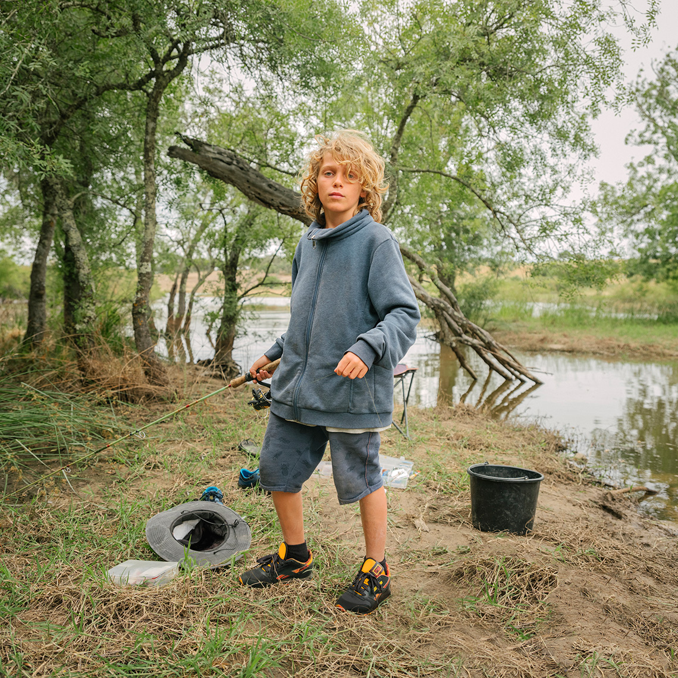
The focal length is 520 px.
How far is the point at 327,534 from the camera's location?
2.66m

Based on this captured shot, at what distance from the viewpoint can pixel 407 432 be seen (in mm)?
4738

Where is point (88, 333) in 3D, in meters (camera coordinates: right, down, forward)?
(-2.52, -0.06, 5.22)

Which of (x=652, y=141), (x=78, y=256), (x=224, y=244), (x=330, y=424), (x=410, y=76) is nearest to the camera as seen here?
(x=330, y=424)

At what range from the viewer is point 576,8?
19.6 ft

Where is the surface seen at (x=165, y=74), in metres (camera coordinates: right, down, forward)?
(-1.80, -2.75, 5.38)

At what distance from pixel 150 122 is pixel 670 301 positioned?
19.9 m

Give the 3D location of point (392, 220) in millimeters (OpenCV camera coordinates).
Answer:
(919, -2038, 8953)

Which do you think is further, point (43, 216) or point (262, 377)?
point (43, 216)

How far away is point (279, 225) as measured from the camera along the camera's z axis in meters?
8.92

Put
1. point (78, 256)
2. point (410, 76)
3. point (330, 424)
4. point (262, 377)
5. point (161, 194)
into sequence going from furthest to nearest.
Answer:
point (161, 194), point (410, 76), point (78, 256), point (262, 377), point (330, 424)

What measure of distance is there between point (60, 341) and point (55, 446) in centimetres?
258

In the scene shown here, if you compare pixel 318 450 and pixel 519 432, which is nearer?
pixel 318 450

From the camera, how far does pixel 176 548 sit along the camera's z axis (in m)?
2.32

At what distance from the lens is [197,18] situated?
14.6 feet

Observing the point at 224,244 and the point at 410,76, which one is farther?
the point at 224,244

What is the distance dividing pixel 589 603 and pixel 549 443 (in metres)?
3.29

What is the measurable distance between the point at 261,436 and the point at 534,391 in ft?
19.3

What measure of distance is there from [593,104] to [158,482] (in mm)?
6535

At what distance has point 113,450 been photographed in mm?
3686

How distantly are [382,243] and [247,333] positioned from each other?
8.05 meters

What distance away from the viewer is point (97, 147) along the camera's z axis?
6582 mm

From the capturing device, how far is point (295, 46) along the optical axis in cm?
532
